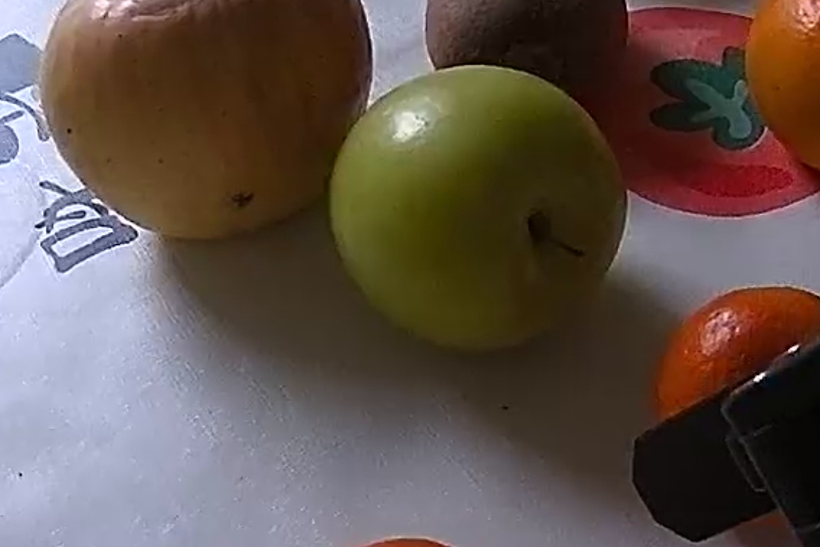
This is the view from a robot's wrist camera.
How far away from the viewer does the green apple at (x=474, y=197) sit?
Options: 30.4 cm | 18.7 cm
18.7 cm

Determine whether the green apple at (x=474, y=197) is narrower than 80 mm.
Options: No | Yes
Yes

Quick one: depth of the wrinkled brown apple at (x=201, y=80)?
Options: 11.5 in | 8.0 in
8.0 in

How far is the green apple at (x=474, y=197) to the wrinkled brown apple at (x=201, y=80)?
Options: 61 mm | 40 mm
61 mm

